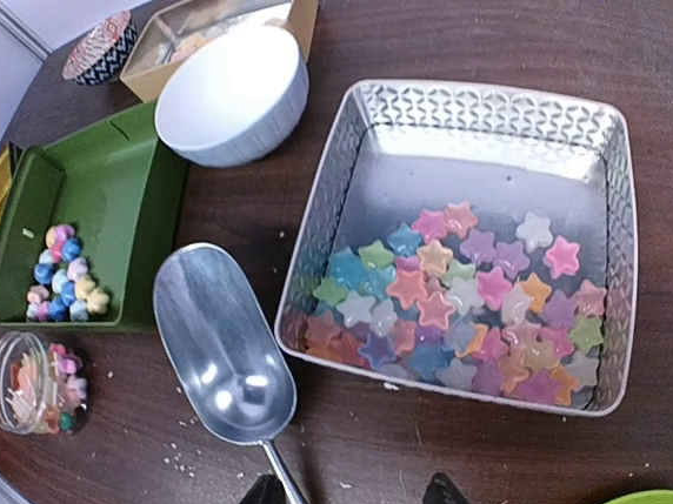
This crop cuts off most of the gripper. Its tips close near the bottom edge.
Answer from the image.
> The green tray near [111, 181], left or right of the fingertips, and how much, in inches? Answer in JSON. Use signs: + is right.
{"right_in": -9.3}
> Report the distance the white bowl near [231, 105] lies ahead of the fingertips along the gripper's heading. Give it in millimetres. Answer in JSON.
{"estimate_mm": 263}
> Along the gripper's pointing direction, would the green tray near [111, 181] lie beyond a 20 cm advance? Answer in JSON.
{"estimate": true}
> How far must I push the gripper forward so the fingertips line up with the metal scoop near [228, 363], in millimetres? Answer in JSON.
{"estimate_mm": 121}
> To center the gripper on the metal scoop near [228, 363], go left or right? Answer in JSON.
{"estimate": "left"}
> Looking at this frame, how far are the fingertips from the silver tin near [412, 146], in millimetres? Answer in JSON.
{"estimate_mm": 226}
